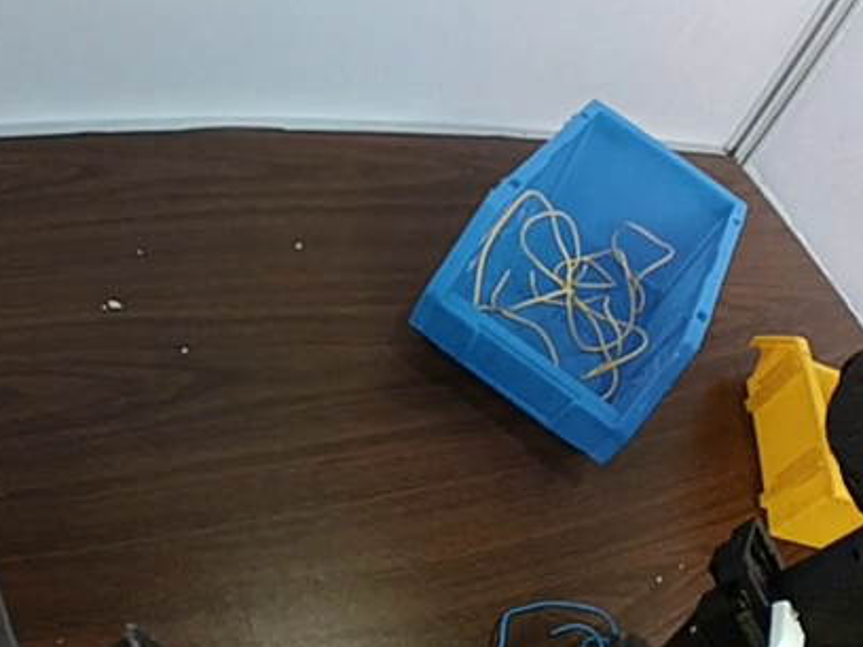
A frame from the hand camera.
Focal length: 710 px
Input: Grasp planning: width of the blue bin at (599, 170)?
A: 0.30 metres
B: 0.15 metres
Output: B
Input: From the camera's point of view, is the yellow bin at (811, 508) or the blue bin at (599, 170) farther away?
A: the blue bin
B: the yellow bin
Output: A
